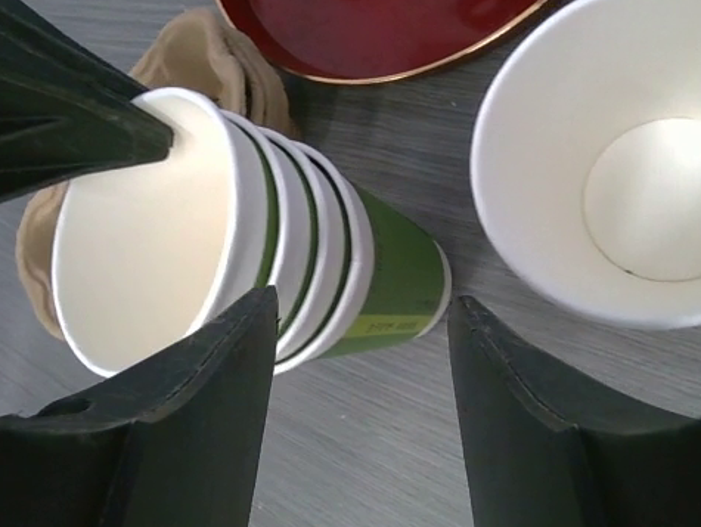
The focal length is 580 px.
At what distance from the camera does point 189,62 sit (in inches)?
13.54

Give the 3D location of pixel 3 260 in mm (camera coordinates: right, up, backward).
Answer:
(-323, 3, -546)

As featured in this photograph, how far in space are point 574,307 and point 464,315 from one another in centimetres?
3.6

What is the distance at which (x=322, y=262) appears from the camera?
6.92 inches

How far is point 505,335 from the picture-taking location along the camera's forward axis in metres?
0.111

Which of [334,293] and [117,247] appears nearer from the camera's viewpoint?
[334,293]

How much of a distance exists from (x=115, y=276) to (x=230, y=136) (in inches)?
3.04

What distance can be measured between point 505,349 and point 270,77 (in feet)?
0.824

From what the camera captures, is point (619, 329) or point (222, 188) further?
point (619, 329)

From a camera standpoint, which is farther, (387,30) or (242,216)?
(387,30)

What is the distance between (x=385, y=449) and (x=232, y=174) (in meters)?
0.213

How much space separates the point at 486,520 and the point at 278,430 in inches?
10.62

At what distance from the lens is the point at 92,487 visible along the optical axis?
5.5 cm

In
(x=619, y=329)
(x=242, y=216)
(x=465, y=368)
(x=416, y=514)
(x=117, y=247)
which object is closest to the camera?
(x=465, y=368)

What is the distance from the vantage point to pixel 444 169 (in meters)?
0.309

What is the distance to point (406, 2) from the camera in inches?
12.71

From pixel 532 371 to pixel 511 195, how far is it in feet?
0.286

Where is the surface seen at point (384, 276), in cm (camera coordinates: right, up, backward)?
(1.3, -0.5, -21.3)

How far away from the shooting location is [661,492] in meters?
0.048

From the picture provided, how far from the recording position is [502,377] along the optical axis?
91mm

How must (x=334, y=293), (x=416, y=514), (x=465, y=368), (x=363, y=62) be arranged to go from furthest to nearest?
(x=363, y=62)
(x=416, y=514)
(x=334, y=293)
(x=465, y=368)

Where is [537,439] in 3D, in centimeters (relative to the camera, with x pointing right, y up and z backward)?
(2.4, -2.2, -7.2)

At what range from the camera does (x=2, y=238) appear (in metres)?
0.551
